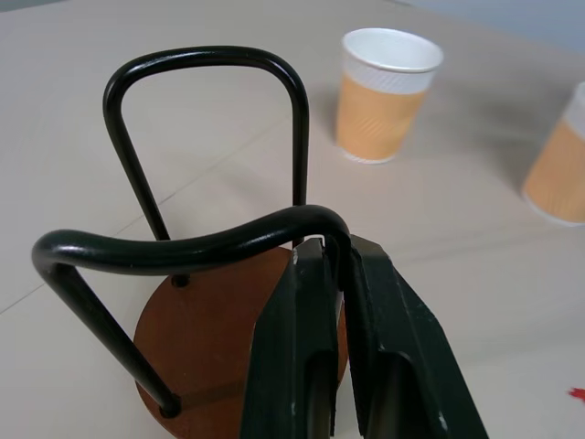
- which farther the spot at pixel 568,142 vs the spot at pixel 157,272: spot at pixel 568,142
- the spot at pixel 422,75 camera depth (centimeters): 25
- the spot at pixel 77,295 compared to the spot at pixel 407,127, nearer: spot at pixel 77,295
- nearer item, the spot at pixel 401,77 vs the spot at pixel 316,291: spot at pixel 316,291
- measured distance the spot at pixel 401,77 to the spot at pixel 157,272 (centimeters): 23
